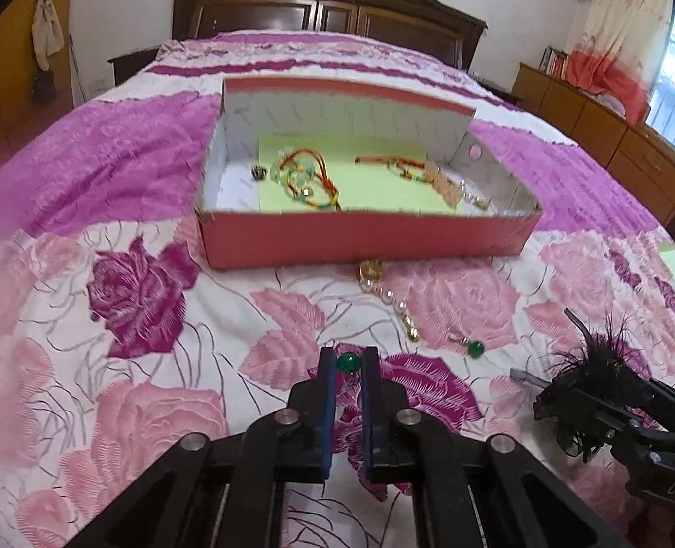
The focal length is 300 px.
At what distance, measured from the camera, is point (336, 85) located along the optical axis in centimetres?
24.9

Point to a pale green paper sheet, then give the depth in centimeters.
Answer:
[352,176], 28.2 centimeters

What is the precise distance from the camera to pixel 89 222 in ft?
0.64

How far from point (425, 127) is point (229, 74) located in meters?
0.61

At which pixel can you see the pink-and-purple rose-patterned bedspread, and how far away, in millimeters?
[145,388], 121 millimeters

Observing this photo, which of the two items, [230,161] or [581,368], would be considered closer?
[581,368]

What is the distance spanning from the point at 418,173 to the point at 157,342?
291 millimetres

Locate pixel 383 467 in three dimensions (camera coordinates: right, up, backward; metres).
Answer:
(0.011, -0.047, -0.063)

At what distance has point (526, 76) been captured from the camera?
5.399 ft

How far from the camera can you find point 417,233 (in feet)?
0.64

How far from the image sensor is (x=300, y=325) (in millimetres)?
165

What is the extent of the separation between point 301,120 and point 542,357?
0.30m

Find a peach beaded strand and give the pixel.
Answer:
[450, 186]

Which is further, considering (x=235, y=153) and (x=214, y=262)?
(x=235, y=153)

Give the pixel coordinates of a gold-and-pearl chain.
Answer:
(391,297)

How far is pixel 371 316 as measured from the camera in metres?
0.18

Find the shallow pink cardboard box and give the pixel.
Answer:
(367, 238)

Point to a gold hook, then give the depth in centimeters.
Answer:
(470, 345), 17.1 centimeters

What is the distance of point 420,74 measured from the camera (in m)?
0.93

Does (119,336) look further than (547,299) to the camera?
No

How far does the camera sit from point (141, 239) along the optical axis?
18.7cm

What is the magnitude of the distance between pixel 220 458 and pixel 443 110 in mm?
347

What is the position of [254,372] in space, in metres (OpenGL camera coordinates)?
(-0.042, -0.049, -0.142)
